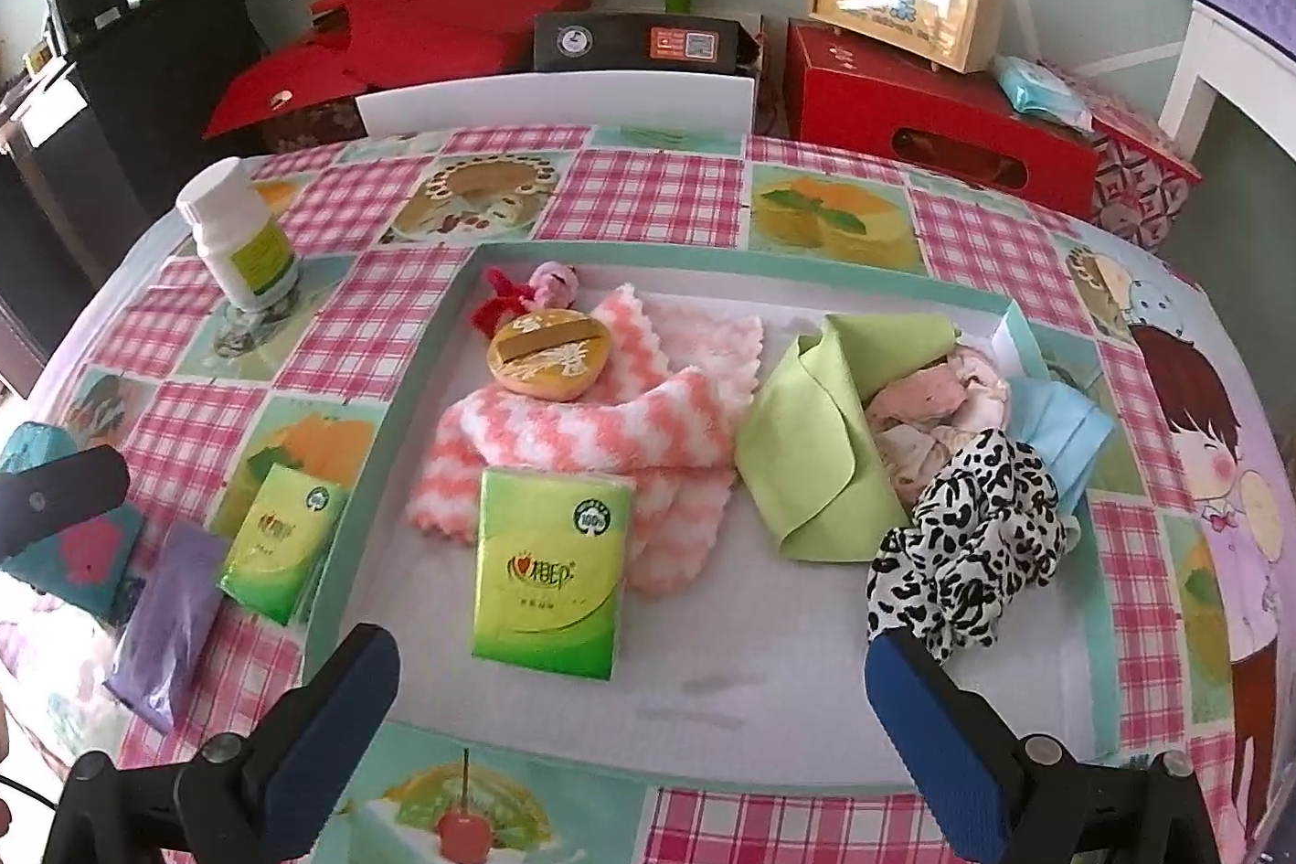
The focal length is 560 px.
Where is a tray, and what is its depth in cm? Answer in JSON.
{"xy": [736, 683], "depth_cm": 18.1}
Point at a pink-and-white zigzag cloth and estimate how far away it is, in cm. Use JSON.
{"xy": [660, 415], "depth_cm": 19.3}
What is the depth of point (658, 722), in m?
0.176
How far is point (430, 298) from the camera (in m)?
0.303
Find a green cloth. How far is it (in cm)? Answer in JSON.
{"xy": [807, 456], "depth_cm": 19.6}
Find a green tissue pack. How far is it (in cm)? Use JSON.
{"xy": [294, 514], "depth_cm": 20.2}
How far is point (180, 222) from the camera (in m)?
0.407
